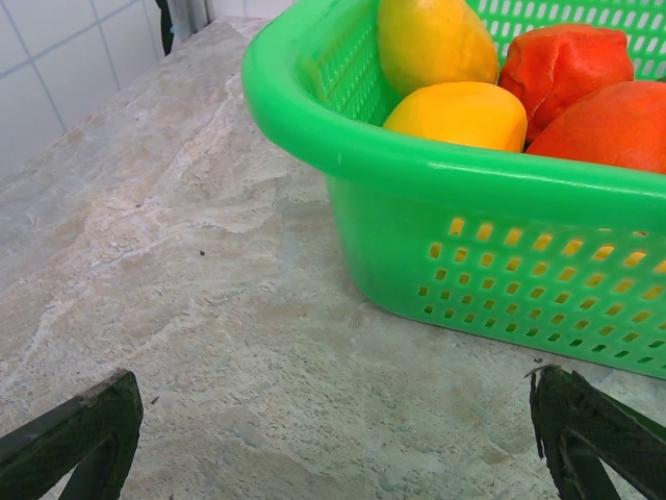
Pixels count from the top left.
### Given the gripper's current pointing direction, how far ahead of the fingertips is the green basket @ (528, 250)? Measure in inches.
1.3in

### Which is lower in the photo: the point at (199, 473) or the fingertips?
The point at (199, 473)

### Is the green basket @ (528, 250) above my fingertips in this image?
Yes

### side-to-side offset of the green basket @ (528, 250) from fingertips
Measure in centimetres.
Right by 5.4cm

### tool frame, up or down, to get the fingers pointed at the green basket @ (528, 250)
Up

